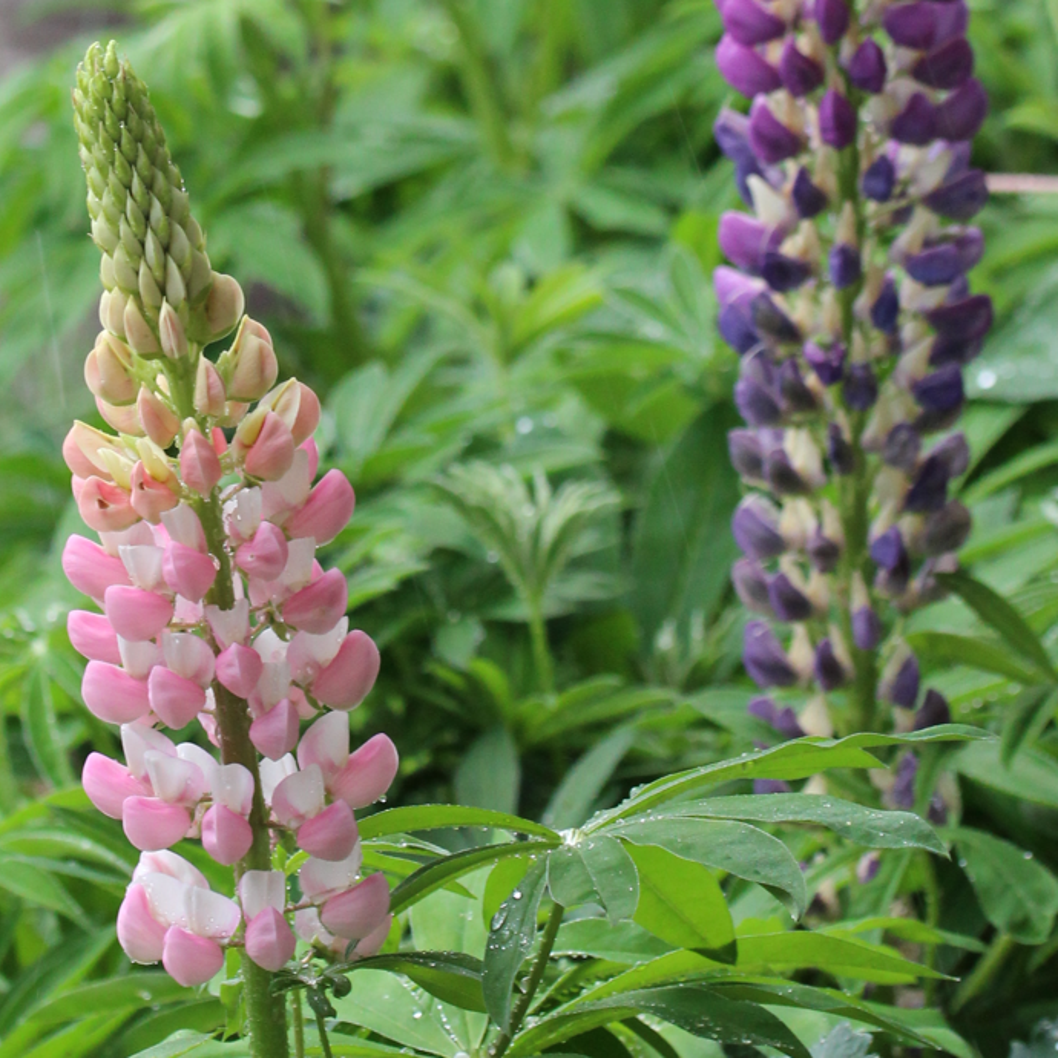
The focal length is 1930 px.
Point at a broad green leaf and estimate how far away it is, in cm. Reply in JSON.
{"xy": [779, 767], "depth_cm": 45.3}
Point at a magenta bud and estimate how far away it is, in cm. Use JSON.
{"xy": [140, 928], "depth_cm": 43.8}
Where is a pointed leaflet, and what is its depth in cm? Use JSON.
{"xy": [822, 816], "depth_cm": 43.7}
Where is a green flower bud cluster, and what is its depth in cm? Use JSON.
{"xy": [138, 207], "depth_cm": 42.6}
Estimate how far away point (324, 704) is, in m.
0.457
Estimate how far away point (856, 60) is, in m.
0.577
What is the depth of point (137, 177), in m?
0.424
